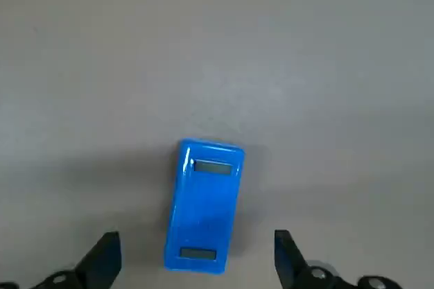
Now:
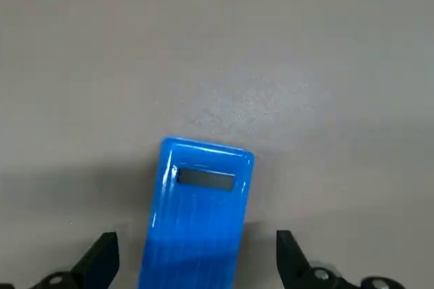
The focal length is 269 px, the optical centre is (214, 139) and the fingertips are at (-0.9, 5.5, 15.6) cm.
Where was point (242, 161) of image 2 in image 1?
[237, 155]
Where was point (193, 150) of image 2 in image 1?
[203, 148]
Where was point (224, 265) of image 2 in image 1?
[222, 236]
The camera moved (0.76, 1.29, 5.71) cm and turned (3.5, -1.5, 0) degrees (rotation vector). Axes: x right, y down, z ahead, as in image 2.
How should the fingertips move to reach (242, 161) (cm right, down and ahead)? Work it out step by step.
Same point in image 1: (237, 155)
Lens distortion: small
With the camera's turn undone = (237, 155) rotated by (-3.5, 1.5, 0) degrees = (244, 172)
Parallax in y = 172 - 161 = 11 px
Pixels from centre = 172 - 139 = 33 px
Depth = (focal length * move down - pixels from centre * move ahead) / parallax = (269 * 1.29 - 33 * 5.71) / 11 = (347.01 - 188.43) / 11 = 158.58 / 11 = 14.4 cm
Right of the camera = (x - centre x) * depth / focal length = (242 - 214) * 14.4 / 269 = 1.5 cm
Down from the camera = (y - centre y) * depth / focal length = (161 - 139) * 14.4 / 269 = 1.2 cm
From the fingertips = (right, down, depth) - fingertips = (1.5, 1.2, 14.4) - (-0.9, 5.5, 15.6) = (2.4, -4.3, -1.2) cm
Between the fingers? no
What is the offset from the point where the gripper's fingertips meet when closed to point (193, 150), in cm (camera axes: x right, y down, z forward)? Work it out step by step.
Same point in image 1: (203, 148)
Lens distortion: small
With the camera's turn undone = (203, 148) rotated by (-3.5, 1.5, 0) degrees = (210, 164)
Parallax in x = 210 - 193 = 17 px
Pixels from centre = 210 - 214 = -4 px
Depth = (focal length * move right - pixels from centre * move ahead) / parallax = (269 * 0.76 - (-4) * 5.71) / 17 = (204.44 - (-22.84)) / 17 = 227.28 / 17 = 13.4 cm
Right of the camera = (x - centre x) * depth / focal length = (193 - 214) * 13.4 / 269 = -1.0 cm
Down from the camera = (y - centre y) * depth / focal length = (150 - 139) * 13.4 / 269 = 0.5 cm
From the fingertips = (right, down, depth) - fingertips = (-1.0, 0.5, 13.4) - (-0.9, 5.5, 15.6) = (-0.1, -5.0, -2.2) cm
Between the fingers? no
